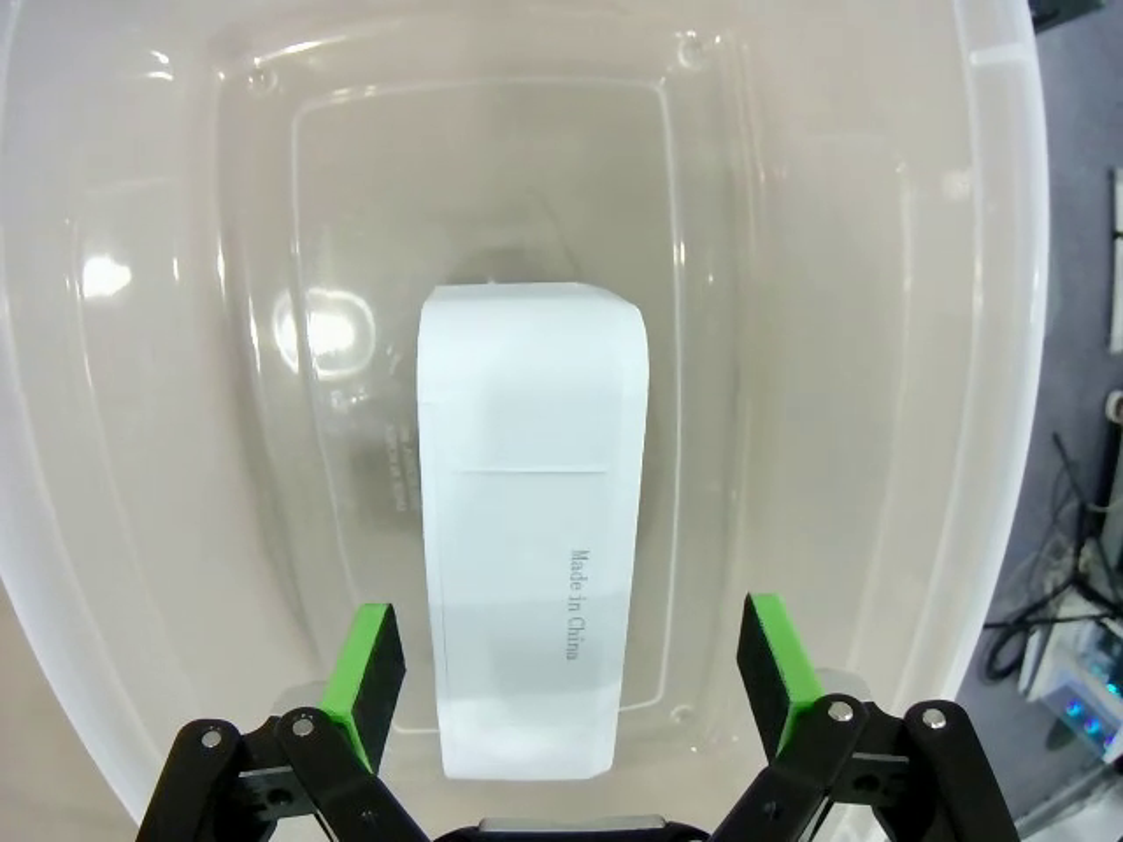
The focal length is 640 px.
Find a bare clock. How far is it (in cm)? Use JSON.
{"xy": [530, 527], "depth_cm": 13.2}
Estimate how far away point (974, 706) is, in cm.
172.1
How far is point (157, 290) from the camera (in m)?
0.17
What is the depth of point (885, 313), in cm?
15.4
